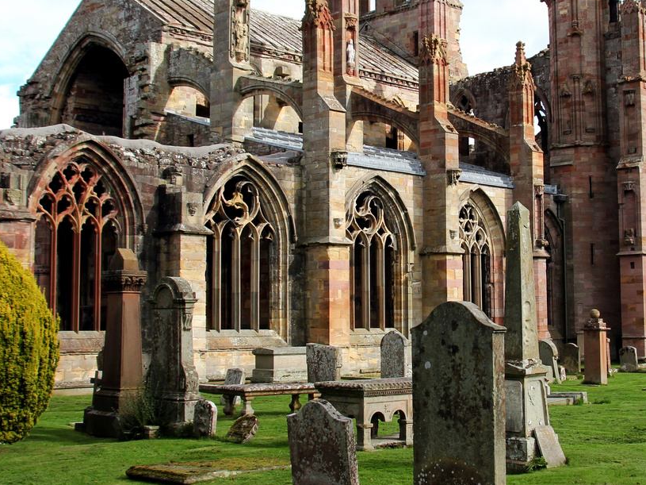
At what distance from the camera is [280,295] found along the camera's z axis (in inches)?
843

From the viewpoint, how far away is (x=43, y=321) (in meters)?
11.8

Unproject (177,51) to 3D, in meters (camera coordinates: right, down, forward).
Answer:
(-3.79, -5.02, 24.98)

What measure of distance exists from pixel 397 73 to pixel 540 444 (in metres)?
24.3

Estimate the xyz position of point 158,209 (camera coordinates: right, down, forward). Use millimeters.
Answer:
(-3234, -677, 19042)

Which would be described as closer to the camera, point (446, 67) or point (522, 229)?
point (522, 229)

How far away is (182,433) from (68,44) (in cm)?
1955

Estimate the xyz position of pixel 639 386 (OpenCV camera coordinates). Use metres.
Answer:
(6.68, 3.05, 19.50)

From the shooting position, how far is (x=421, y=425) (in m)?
7.27

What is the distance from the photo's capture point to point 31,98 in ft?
97.3

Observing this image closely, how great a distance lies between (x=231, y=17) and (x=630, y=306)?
571 inches

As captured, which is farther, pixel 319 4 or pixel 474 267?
pixel 474 267

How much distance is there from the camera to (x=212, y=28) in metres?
27.5

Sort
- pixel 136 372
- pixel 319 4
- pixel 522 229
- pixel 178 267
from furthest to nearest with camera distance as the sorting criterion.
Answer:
1. pixel 319 4
2. pixel 178 267
3. pixel 136 372
4. pixel 522 229

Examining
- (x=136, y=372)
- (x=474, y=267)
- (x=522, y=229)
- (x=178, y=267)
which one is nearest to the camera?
(x=522, y=229)

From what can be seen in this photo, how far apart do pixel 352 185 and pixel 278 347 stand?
17.8 ft

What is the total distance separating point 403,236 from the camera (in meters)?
24.1

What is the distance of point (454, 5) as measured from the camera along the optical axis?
3553 centimetres

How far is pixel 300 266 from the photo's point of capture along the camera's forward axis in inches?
856

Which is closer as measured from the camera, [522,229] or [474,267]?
[522,229]

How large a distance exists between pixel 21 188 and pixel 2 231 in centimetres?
87

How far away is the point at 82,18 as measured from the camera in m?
28.9

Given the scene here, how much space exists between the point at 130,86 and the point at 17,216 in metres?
9.82
